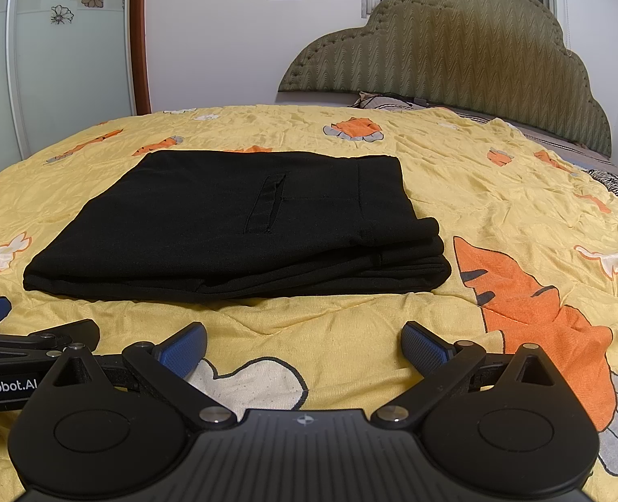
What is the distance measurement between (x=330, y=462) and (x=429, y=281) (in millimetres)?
147

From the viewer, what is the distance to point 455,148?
438 mm

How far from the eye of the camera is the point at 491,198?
27.8cm

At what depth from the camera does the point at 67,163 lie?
1.262 feet

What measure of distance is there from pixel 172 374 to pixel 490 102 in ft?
5.476

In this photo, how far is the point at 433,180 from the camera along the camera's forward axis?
1.003 feet

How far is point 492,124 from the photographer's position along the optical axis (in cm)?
76.7

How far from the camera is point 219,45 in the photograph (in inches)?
45.46

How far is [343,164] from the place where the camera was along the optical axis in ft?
0.816

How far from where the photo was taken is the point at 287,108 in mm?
680

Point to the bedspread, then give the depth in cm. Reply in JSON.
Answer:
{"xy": [511, 210], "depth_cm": 25.3}

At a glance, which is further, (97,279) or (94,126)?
(94,126)

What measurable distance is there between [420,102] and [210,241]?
1.365m

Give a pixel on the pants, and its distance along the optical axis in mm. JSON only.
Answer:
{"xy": [244, 230], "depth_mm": 178}

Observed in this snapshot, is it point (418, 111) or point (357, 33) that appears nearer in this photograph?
point (418, 111)

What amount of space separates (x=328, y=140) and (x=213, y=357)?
36.6 cm

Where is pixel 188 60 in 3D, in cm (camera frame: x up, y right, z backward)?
(95.7, -60.0, -119.7)

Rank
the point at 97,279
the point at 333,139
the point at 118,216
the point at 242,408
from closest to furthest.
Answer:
the point at 242,408 → the point at 97,279 → the point at 118,216 → the point at 333,139

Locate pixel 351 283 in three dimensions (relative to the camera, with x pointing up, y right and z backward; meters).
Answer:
(-0.018, 0.023, -0.164)
